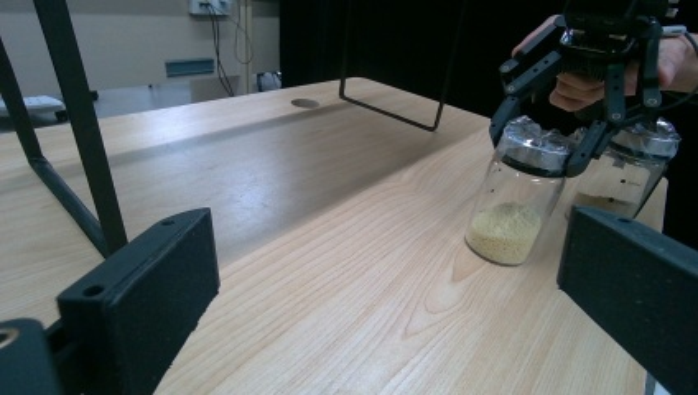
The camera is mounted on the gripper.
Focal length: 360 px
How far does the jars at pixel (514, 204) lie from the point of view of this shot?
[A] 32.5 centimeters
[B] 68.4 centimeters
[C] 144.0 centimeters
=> [A]
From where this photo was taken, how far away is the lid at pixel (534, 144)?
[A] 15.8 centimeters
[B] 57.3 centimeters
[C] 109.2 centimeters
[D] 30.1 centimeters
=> [D]
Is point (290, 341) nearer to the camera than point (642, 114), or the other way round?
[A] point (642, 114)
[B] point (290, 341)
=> [B]
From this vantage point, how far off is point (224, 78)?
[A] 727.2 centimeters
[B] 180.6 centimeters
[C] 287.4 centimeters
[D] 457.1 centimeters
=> [B]
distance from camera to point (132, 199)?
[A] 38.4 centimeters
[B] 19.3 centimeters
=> [A]
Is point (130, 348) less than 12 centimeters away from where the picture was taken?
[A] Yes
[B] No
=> [A]
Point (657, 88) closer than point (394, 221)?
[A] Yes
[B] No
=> [A]
